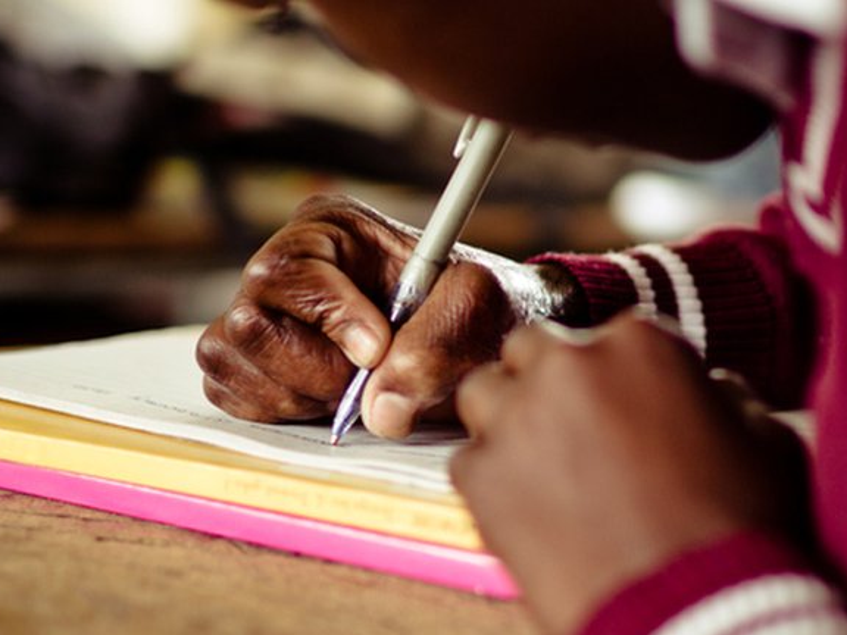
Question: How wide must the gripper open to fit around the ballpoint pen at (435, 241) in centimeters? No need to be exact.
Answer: 1cm

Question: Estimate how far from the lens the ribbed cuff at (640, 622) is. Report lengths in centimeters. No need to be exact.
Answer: 42cm

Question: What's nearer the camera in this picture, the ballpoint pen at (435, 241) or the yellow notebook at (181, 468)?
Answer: The yellow notebook

